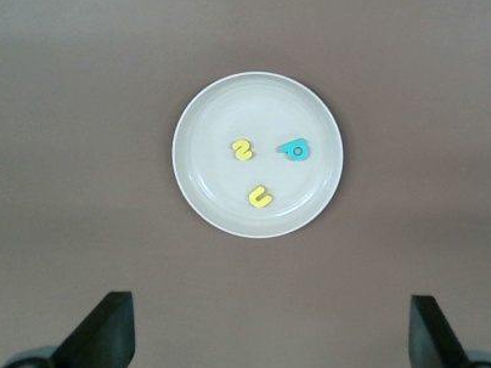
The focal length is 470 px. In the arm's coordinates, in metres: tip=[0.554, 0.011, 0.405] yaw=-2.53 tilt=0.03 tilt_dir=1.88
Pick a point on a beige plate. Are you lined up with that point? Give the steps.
Beige plate: at (195, 187)
Where the gripper would land: (297, 134)
Gap right in the image ≈ -0.124 m
Gap up in the image ≈ -0.061 m
Image right, in the arm's axes = (cos(yaw), sin(yaw)) = (cos(-2.53), sin(-2.53)) = (-0.819, -0.574)
Image up, in the arm's axes = (-sin(yaw), cos(yaw)) = (0.574, -0.819)
Move = gap right * image right + gap up * image up = -0.124 * (-0.819, -0.574) + (-0.061) * (0.574, -0.819) = (0.067, 0.121) m
Goal = tip + move = (0.554, 0.011) + (0.067, 0.121) = (0.621, 0.132) m
Length of the move = sqrt(0.067^2 + 0.121^2) = 0.138 m
Lined up (within 0.02 m)? 0.138 >= 0.02, so no
